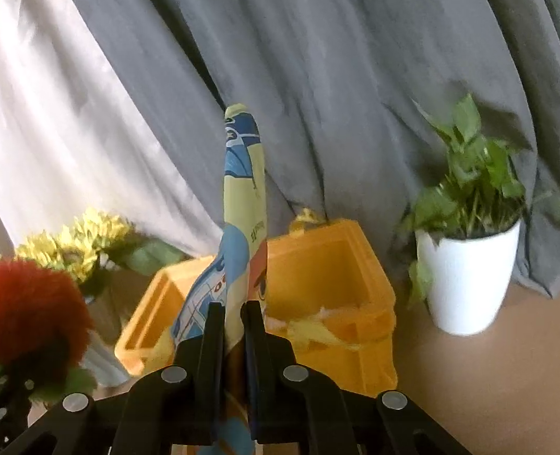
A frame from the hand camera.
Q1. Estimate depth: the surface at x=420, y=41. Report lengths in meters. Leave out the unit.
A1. 0.318

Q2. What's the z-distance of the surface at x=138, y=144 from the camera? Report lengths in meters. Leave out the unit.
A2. 0.464

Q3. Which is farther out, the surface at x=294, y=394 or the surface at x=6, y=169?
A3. surface at x=6, y=169

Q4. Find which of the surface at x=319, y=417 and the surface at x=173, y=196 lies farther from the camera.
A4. surface at x=173, y=196

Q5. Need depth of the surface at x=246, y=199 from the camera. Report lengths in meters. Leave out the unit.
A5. 0.128

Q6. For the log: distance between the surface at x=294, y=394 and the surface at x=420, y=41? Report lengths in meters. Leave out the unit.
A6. 0.400

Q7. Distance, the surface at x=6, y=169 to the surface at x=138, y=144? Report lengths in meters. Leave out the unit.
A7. 0.251

